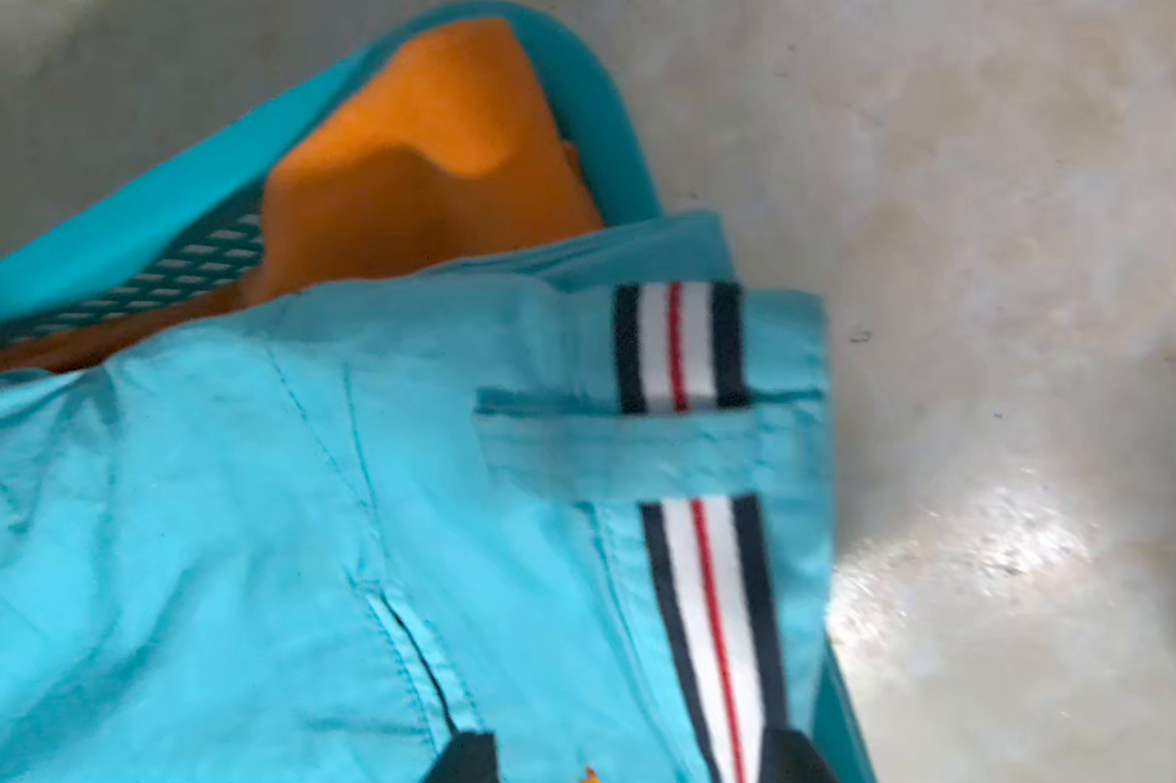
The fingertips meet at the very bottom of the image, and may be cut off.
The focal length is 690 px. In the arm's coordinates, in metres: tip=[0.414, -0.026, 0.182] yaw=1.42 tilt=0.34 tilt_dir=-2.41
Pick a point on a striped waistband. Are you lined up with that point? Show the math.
Striped waistband: pixel (712, 608)
Where the gripper would land: (638, 646)
Offset right in the picture ≈ 0.013 m
Offset up in the picture ≈ 0.010 m
Picture right, in the arm's axes = (cos(yaw), sin(yaw)) = (cos(1.42), sin(1.42)) = (0.150, 0.989)
Picture up, in the arm's axes = (-sin(yaw), cos(yaw)) = (-0.989, 0.150)
Move = offset right × picture right + offset up × picture up = 0.013 × (0.150, 0.989) + 0.010 × (-0.989, 0.150) = (-0.008, 0.014) m
Goal = tip + move = (0.414, -0.026) + (-0.008, 0.014) = (0.406, -0.012) m
Length of the move = √((-0.008)² + 0.014²) = 0.016 m
Lined up (within 0.02 m)? 0.016 < 0.02, so yes
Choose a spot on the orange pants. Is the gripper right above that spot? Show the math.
Orange pants: pixel (434, 167)
Where the gripper would land: (638, 646)
Offset right in the picture ≈ -0.049 m
Offset up in the picture ≈ 0.076 m
Picture right, in the arm's axes = (cos(yaw), sin(yaw)) = (cos(1.42), sin(1.42)) = (0.150, 0.989)
Picture up, in the arm's axes = (-sin(yaw), cos(yaw)) = (-0.989, 0.150)
Move = offset right × picture right + offset up × picture up = -0.049 × (0.150, 0.989) + 0.076 × (-0.989, 0.150) = (-0.083, -0.037) m
Goal = tip + move = (0.414, -0.026) + (-0.083, -0.037) = (0.331, -0.063) m
Length of the move = √((-0.083)² + (-0.037)²) = 0.091 m
Lined up (within 0.02 m)? 0.091 ≥ 0.02, so no
